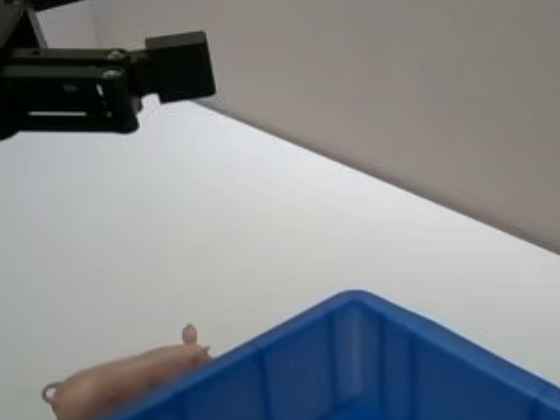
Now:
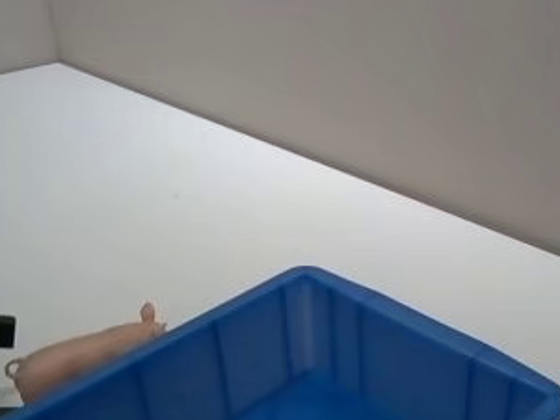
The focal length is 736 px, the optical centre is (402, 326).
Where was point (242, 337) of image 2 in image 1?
[289, 364]
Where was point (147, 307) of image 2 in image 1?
[189, 329]
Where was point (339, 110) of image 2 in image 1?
[386, 120]
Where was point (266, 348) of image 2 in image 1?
[313, 375]
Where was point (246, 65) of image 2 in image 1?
[291, 72]
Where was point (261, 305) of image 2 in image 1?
[309, 331]
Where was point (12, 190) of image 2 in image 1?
[52, 195]
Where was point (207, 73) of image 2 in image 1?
[251, 78]
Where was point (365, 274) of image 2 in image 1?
[412, 293]
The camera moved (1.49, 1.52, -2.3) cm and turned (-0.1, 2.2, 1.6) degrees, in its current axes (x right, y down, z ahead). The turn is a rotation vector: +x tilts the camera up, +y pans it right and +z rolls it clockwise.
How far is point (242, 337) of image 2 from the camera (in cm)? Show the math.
Same point in image 1: (289, 364)
Lens distortion: small
Corrected for the turn = (289, 364) rotated by (0.1, -2.2, -1.6) degrees = (261, 367)
Shift in y = 367 − 337 = 30 px
Pixels from centre = 367 − 326 = 41 px
Depth = (focal length × move down − pixels from centre × move ahead) / shift = (736 × 1.52 − 41 × (-2.3)) / 30 = (1118.72 − (-94.3)) / 30 = 1213.02 / 30 = 40.4 cm
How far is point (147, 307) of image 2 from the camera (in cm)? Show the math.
Same point in image 1: (189, 329)
Lens distortion: small
Corrected for the turn = (189, 329) rotated by (0.1, -2.2, -1.6) degrees = (158, 334)
Shift in y = 334 − 307 = 27 px
Pixels from centre = 334 − 326 = 8 px
Depth = (focal length × move down − pixels from centre × move ahead) / shift = (736 × 1.52 − 8 × (-2.3)) / 27 = (1118.72 − (-18.4)) / 27 = 1137.12 / 27 = 42.1 cm
